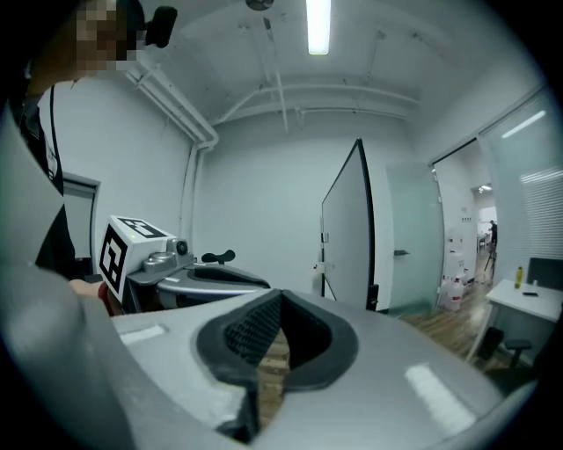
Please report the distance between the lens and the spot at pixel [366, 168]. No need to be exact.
Its depth is about 44 centimeters.
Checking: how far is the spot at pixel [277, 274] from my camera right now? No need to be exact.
Roughly 182 centimeters.
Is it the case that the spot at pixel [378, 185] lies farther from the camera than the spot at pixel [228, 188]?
No
